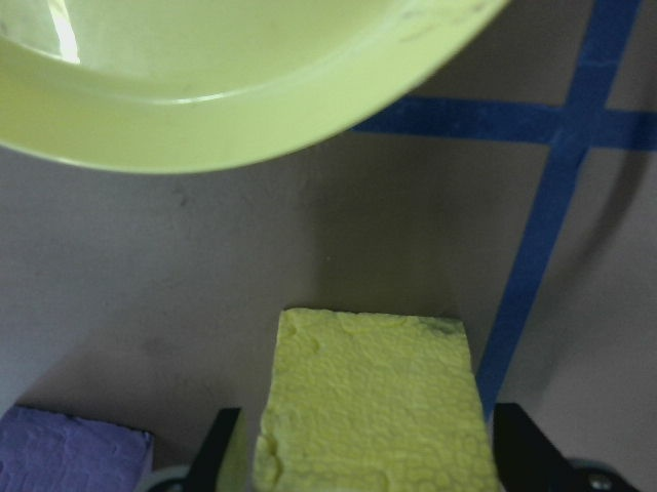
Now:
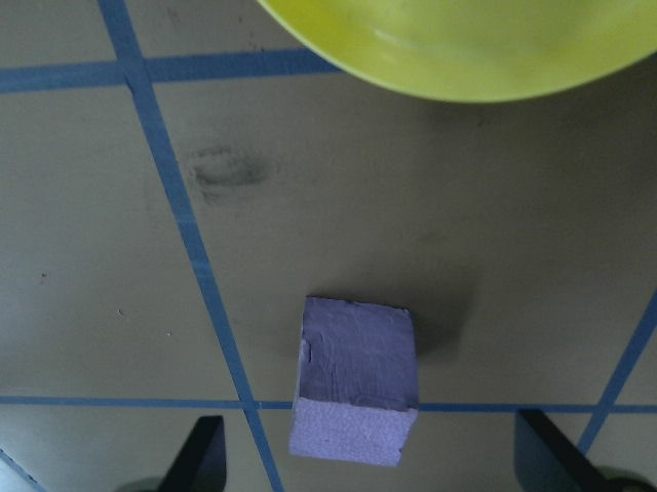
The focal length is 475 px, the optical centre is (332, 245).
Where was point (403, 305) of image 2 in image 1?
[145, 427]
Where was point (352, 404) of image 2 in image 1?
out of view
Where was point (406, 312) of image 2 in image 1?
[146, 436]
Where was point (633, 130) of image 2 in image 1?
[389, 233]
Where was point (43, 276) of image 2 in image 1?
out of view
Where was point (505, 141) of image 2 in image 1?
[223, 230]
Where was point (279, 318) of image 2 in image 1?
out of view
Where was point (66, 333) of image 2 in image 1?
out of view
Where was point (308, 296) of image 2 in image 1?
[15, 405]
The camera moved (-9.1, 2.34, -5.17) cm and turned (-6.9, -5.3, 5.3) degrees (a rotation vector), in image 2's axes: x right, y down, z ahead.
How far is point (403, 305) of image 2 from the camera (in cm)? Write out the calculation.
Match in image 1: (145, 427)
Lens distortion: small
With the camera's turn undone = (145, 427) rotated by (6.9, 5.3, -5.3) degrees = (214, 373)
Shift in x = 214 - 403 = -189 px
Pixels from centre = 214 - 332 = -118 px
Depth = (focal length * move right - pixels from centre * move ahead) / shift = (475 * (-9.1) - (-118) * (-5.17)) / (-189) = (-4322.5 - 610.06) / (-189) = -4932.56 / (-189) = 26.1 cm
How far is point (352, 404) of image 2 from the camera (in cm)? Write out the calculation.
Match in image 1: out of view, so can't triangulate
Depth: about 21.3 cm
